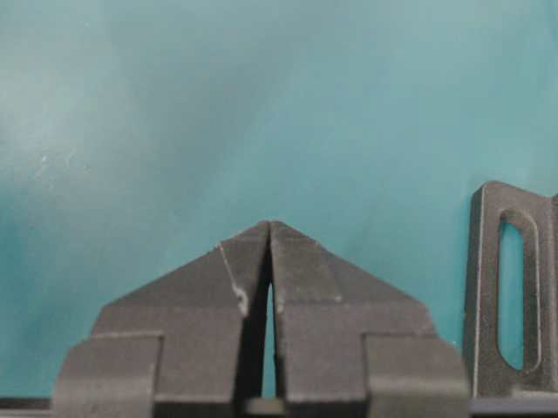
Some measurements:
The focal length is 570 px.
### Which has more distance from the camera: point (x=75, y=84) or point (x=103, y=291)?
point (x=75, y=84)

### What distance is point (x=54, y=96) from the camera at (m)? Just the number.
0.225

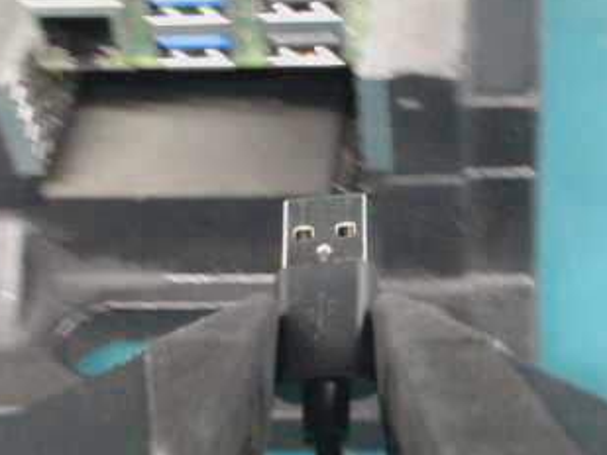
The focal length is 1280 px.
### What distance is point (x=295, y=87) from the camera at (m)? Just the number.
0.241

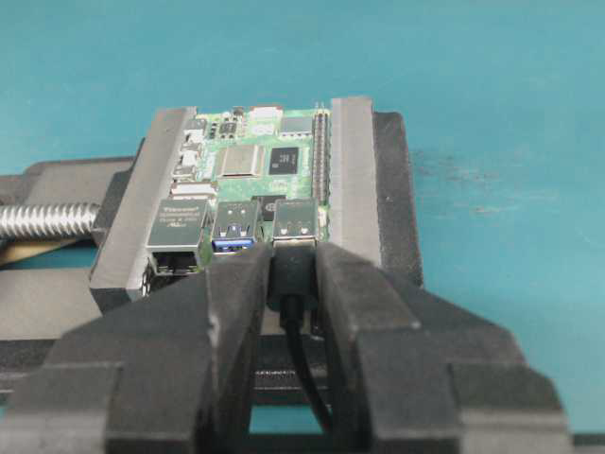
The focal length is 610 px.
### What distance is point (x=453, y=333) from the camera at (m)? Just the number.
0.084

